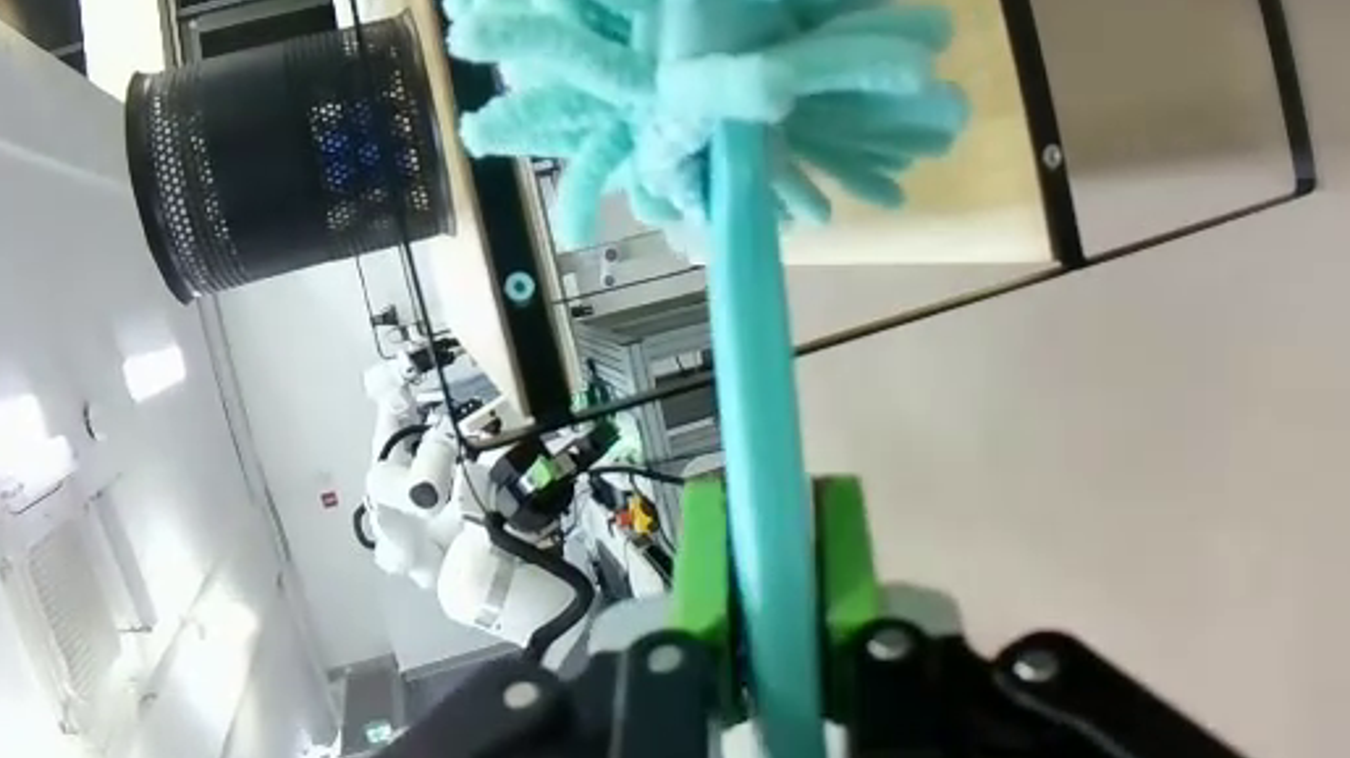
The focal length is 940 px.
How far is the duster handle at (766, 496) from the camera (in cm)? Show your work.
Actual span ≈ 1.2 cm
Edge pixels: (728, 500), (811, 493)
Span in the image = √((811 - 728)² + (500 - 493)²) = 83 px
Distance from the camera = focal length · actual span / span in the image = 940 · 1.2 / 83 = 13.6 cm
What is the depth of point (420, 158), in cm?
30.2
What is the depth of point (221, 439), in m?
4.894
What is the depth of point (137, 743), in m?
2.460
